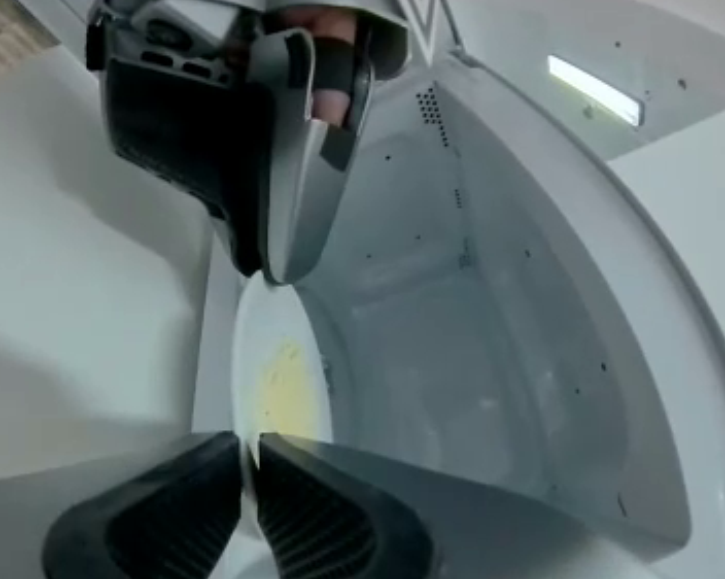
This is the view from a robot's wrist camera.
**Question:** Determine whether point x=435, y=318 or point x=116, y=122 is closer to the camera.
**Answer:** Point x=116, y=122 is nearer the lens.

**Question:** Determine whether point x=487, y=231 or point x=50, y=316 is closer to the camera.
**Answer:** Point x=50, y=316 is nearer the lens.

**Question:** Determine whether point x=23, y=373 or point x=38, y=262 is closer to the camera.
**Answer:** Point x=23, y=373 is nearer the lens.

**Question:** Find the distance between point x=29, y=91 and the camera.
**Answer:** 108 millimetres from the camera.

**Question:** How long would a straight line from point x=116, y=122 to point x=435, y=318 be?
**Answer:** Looks like 392 millimetres.

